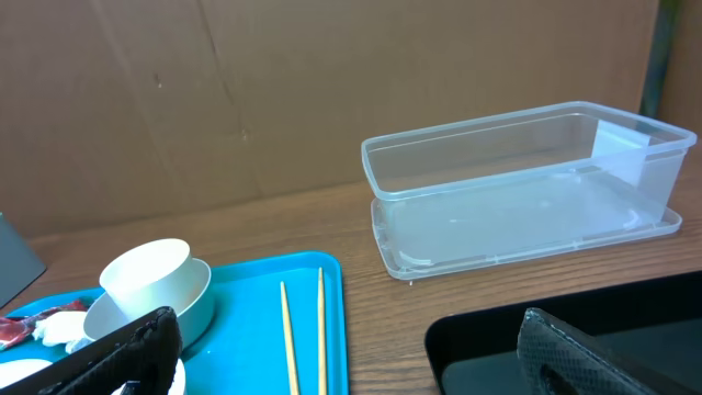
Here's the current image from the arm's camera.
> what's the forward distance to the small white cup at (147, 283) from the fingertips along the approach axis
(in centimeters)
Approx. 17.1 centimeters.
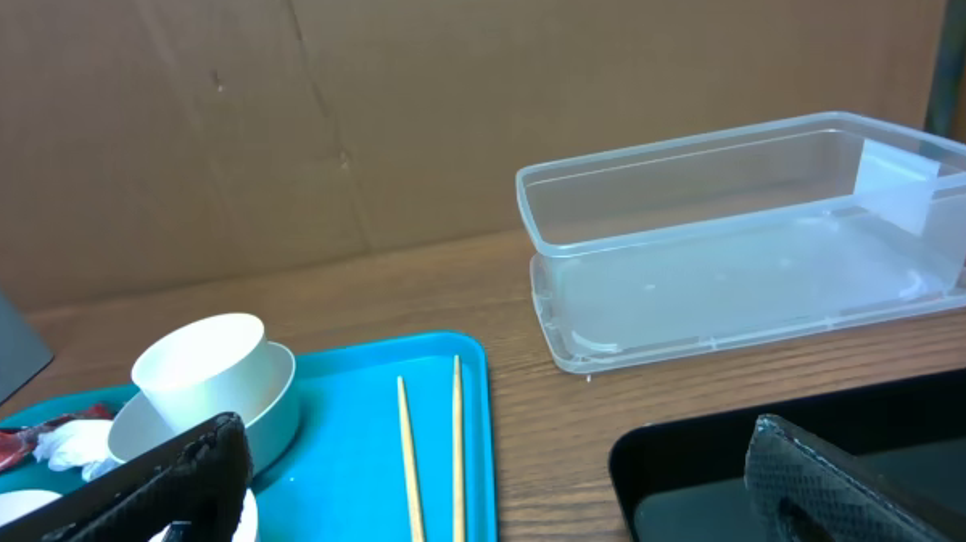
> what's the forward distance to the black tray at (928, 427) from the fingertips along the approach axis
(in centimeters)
Approx. 14.2 centimeters.
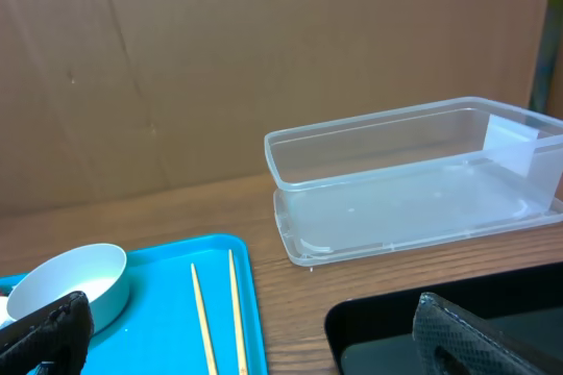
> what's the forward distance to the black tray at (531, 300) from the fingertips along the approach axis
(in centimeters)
Approx. 14.1 centimeters.
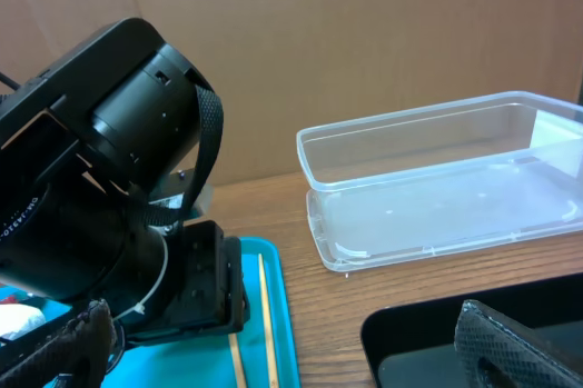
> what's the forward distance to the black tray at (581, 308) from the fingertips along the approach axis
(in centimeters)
Approx. 14.1 centimeters.
